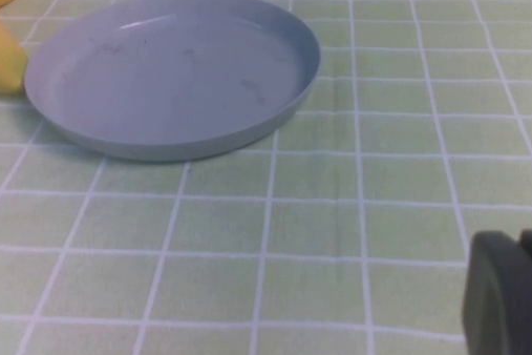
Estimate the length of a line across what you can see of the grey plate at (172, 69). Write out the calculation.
True size ≈ 18.5 cm
Opposite edges: (24, 77), (315, 77)
Size in the image = 315 − 24 = 291 px
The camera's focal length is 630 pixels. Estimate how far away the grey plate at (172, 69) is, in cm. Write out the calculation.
Distance from the camera = focal length × true size ÷ size in the image = 630 × 18.5 ÷ 291 = 40.1 cm
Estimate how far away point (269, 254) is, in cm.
31.2
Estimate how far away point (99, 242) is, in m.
0.32
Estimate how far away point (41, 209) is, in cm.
33.7
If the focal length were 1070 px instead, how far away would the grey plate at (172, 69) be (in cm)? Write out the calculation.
Distance from the camera = focal length × true size ÷ size in the image = 1070 × 18.5 ÷ 291 = 68.0 cm
